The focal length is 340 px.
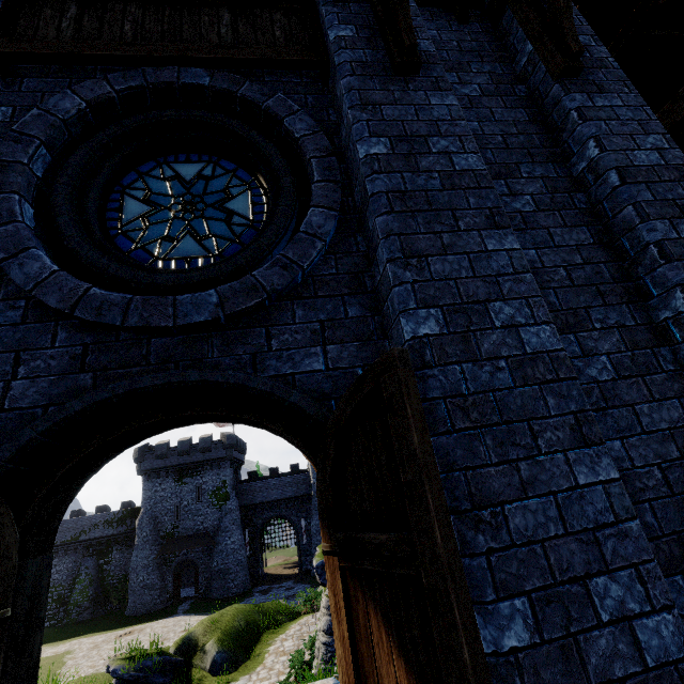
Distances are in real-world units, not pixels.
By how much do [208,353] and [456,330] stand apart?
1.57 meters

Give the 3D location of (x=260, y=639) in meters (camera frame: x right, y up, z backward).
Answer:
(-3.81, -13.86, -15.93)

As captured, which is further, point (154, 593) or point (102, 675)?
point (154, 593)

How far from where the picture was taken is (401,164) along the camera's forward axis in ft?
8.36

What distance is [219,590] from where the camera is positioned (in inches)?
1444

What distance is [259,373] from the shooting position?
7.27 ft

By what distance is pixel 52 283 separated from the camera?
217 cm

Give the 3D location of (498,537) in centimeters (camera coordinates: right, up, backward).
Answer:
(75, -94, -164)

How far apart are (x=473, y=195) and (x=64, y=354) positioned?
9.68ft

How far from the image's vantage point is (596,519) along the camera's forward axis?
1.72 m

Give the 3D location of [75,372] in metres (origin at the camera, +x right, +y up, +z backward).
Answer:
(-1.63, -0.19, -2.09)

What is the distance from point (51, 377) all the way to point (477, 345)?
256 cm

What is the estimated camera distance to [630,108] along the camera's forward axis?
10.4 ft

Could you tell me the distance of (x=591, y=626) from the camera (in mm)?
1540

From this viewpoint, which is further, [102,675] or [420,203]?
[102,675]

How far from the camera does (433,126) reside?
2.75m

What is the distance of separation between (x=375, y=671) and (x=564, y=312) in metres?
2.49

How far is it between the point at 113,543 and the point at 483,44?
5371 cm

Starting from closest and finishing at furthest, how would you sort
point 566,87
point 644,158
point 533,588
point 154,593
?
point 533,588, point 644,158, point 566,87, point 154,593

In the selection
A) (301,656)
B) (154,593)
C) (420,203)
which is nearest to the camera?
(420,203)

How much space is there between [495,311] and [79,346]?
262cm

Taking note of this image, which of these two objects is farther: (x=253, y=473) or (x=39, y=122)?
(x=253, y=473)

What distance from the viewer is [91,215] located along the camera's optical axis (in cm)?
266
